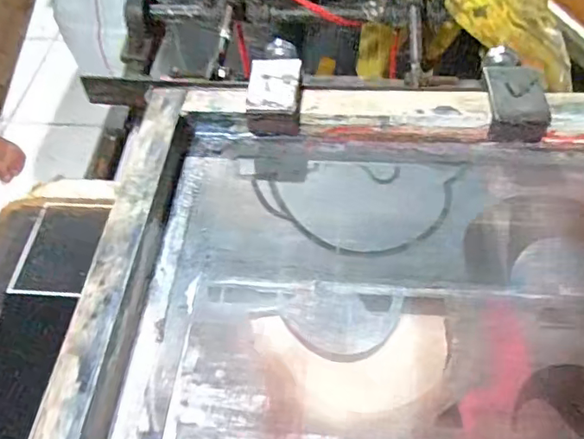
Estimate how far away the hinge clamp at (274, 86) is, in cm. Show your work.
Edge pixels: (279, 37), (269, 135)
Real span ≈ 10.5 cm
Span in pixels = sqrt((279 - 269)^2 + (135 - 37)^2) = 99 px
Focal length ≈ 540 px
Distance = focal length * real span / span in pixels = 540 * 10.5 / 99 = 57.3 cm
